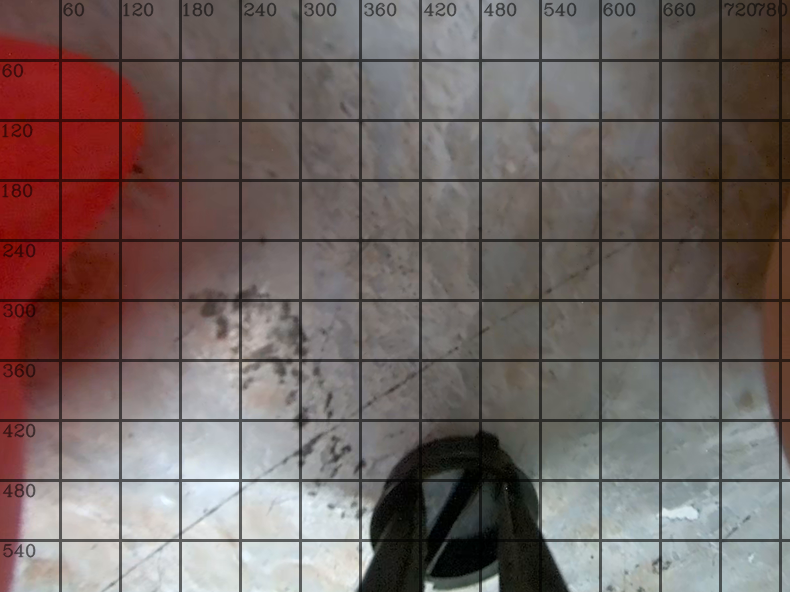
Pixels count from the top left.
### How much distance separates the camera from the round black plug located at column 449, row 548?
Approx. 9.9cm

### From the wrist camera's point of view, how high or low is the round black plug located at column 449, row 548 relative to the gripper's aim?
0.9cm down

